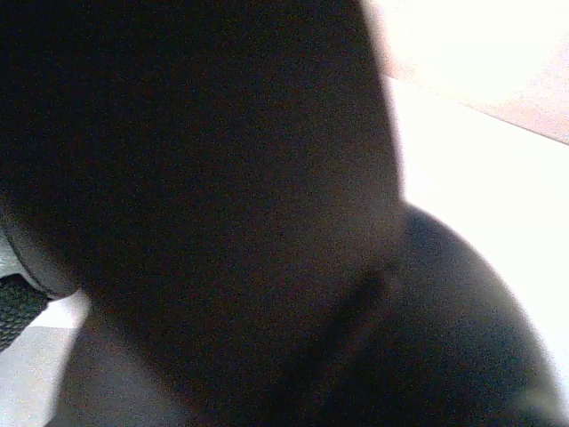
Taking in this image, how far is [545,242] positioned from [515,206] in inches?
1.53

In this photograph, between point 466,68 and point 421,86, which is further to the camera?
point 421,86

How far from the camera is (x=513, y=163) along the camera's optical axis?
1.117ft

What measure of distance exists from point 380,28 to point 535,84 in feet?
0.55

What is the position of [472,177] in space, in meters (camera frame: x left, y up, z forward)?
(-0.183, 0.035, 0.335)

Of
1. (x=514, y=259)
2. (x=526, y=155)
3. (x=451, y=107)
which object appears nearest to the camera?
(x=514, y=259)

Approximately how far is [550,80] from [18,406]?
0.52 m

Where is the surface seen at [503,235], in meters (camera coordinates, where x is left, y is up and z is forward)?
(-0.191, -0.019, 0.300)

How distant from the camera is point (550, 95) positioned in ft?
1.10

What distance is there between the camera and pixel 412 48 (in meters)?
0.38

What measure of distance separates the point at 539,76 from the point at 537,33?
4.1 centimetres

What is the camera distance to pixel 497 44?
0.33 meters

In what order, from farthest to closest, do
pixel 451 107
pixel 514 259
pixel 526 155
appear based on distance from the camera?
pixel 451 107 → pixel 526 155 → pixel 514 259

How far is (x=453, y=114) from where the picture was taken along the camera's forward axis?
1.248 ft

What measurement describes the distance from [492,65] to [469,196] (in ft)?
0.45

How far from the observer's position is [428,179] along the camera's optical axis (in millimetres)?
337

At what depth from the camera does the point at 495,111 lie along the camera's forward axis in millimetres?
376

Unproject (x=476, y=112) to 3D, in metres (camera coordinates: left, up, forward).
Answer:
(-0.212, 0.111, 0.380)

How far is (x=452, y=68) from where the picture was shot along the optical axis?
372mm

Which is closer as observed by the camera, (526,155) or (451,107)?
(526,155)

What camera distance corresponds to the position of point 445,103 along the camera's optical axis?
15.39 inches

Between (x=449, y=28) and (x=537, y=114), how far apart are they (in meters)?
0.12

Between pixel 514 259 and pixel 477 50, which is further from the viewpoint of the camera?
pixel 477 50
